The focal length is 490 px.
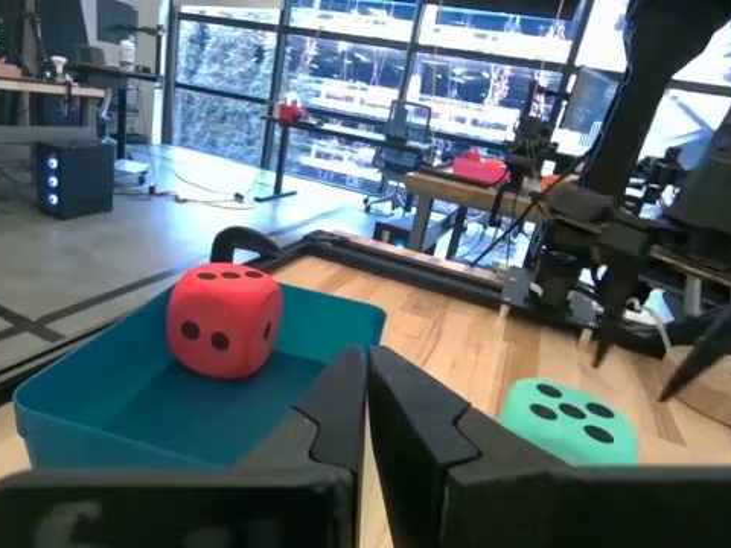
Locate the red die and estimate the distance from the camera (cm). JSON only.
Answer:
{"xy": [226, 318], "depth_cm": 38.9}

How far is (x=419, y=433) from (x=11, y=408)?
36.9 centimetres

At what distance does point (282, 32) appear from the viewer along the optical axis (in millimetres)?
4461

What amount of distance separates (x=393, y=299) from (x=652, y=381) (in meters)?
0.32

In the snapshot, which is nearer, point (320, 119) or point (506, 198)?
point (506, 198)

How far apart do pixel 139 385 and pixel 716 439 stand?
0.54 meters

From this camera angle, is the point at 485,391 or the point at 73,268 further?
the point at 73,268

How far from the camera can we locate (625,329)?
0.68 metres

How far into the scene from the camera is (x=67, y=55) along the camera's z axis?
3.41 meters

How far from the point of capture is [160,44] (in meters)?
4.19

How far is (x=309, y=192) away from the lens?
15.890 ft

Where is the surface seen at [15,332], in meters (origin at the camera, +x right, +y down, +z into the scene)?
(-1.408, 0.236, 1.859)

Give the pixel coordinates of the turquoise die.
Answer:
[568, 422]

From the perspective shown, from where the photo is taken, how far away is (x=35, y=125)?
3.19 m

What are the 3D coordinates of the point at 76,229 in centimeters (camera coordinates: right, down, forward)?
(-189.3, -29.6, 307.5)

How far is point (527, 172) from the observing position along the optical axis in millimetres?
1953

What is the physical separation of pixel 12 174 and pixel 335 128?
2.58m

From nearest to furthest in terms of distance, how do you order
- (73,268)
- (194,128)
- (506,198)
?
(506,198) < (73,268) < (194,128)

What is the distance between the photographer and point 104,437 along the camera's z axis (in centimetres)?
23.3
